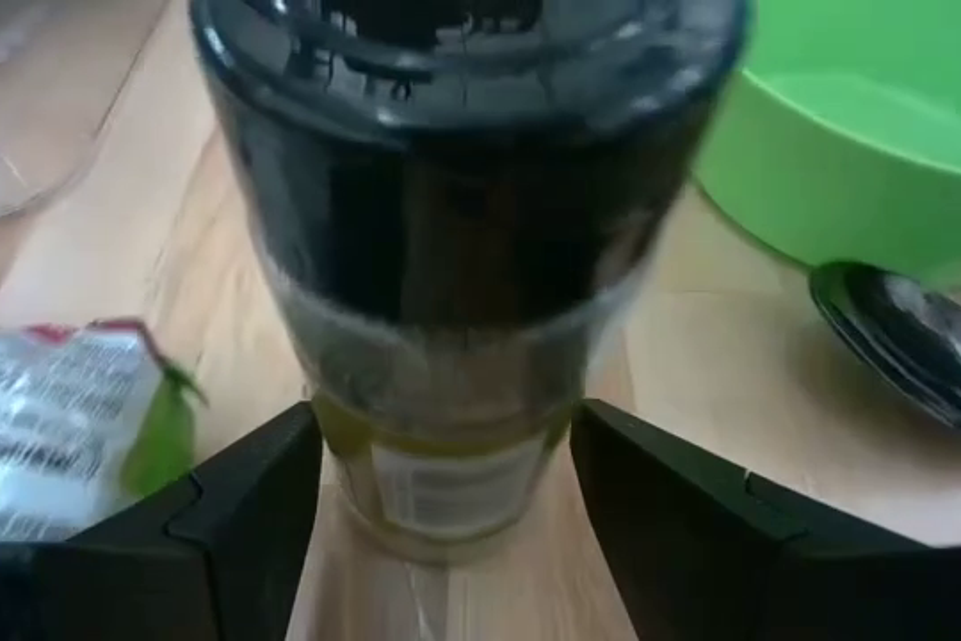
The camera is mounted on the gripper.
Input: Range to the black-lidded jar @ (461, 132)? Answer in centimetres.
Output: ~4.3 cm
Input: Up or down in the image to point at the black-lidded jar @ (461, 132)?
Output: up
